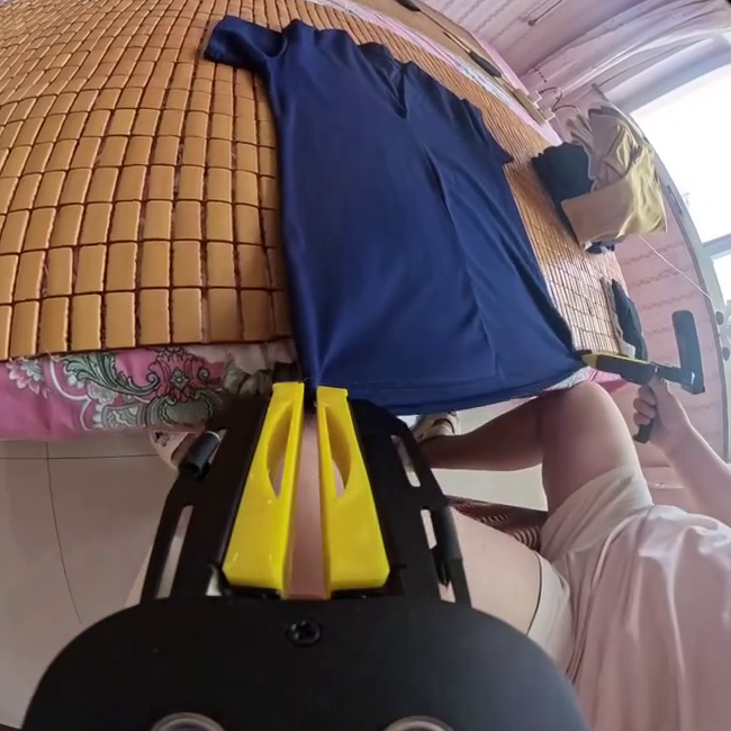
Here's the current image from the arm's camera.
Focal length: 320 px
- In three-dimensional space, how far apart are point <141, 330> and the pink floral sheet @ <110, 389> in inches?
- 1.9 inches
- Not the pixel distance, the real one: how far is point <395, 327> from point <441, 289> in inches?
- 3.4 inches
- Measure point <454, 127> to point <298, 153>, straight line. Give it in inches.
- 16.2 inches
